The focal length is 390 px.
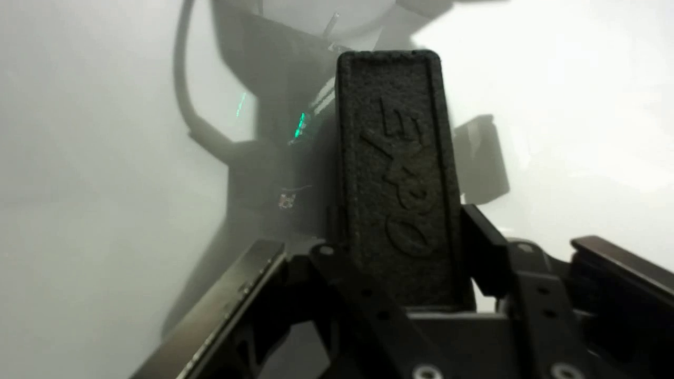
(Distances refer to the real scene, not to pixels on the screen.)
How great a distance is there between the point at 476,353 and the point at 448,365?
17 mm

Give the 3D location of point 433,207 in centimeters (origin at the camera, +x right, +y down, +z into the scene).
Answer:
(3.8, 0.7, 15.4)

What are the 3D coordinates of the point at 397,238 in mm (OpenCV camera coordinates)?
(23, 18, 148)

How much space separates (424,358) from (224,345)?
0.141ft

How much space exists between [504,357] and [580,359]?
0.049 feet

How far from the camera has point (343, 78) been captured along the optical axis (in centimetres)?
16.7

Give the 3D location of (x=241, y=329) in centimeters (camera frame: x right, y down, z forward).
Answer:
(-2.3, 3.3, 9.2)

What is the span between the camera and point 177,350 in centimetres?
8.2

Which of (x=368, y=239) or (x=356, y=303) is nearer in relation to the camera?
(x=356, y=303)

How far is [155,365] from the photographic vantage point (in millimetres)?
79

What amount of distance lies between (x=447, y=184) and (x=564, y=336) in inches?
3.21

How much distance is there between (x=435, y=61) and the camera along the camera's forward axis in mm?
174

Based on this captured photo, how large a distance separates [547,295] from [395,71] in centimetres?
11.3

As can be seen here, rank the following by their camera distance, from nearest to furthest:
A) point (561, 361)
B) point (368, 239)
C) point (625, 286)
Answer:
point (561, 361) < point (625, 286) < point (368, 239)

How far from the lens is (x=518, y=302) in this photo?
9.3 centimetres

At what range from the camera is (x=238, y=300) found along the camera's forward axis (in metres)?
0.097

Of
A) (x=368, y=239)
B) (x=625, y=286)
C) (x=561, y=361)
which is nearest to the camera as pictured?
(x=561, y=361)

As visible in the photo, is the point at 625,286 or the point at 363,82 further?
the point at 363,82

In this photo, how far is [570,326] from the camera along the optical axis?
0.085m

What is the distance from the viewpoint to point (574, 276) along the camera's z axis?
0.119 meters

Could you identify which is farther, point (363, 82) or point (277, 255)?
point (363, 82)

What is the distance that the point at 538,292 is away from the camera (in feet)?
0.315
